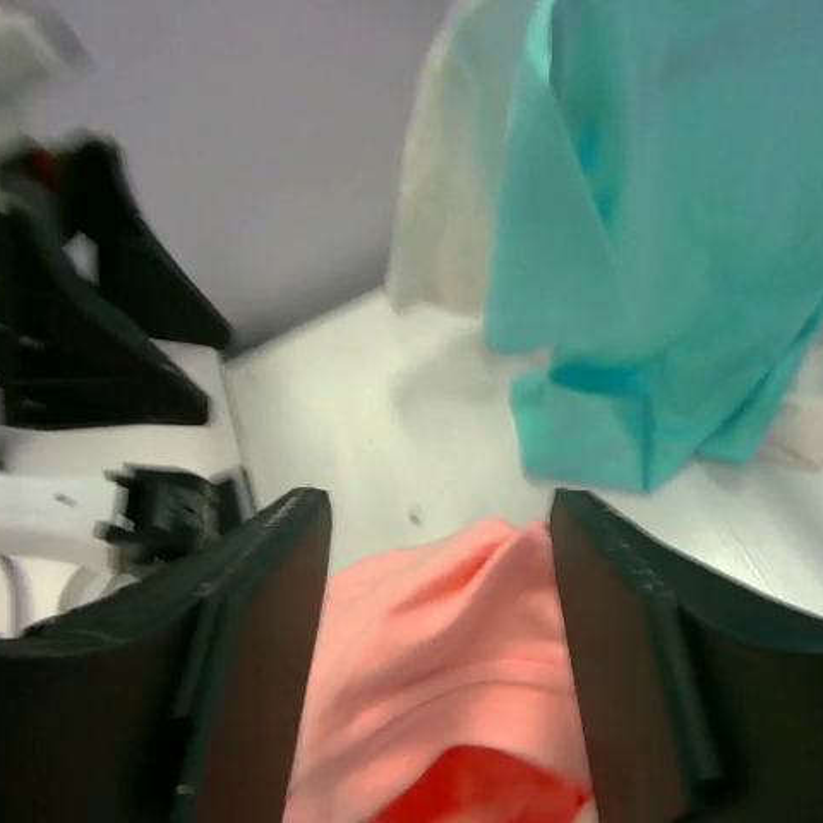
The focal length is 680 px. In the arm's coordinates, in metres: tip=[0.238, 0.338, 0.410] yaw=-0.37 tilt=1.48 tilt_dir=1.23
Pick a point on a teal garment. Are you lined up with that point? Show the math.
Teal garment: at (712, 155)
Where the gripper would land if lowered straight down: (591, 765)
Error right in the picture ≈ 0.122 m
Error up in the picture ≈ 0.264 m
Picture right, in the arm's axes = (cos(yaw), sin(yaw)) = (cos(-0.37), sin(-0.37)) = (0.932, -0.362)
Picture up, in the arm's axes = (-sin(yaw), cos(yaw)) = (0.362, 0.932)
Move = error right × picture right + error up × picture up = 0.122 × (0.932, -0.362) + 0.264 × (0.362, 0.932) = (0.209, 0.202) m
Target = tip + move = (0.238, 0.338) + (0.209, 0.202) = (0.447, 0.540) m
Distance to move = √(0.209² + 0.202²) = 0.291 m
Lined up (within 0.02 m)? 0.291 ≥ 0.02, so no
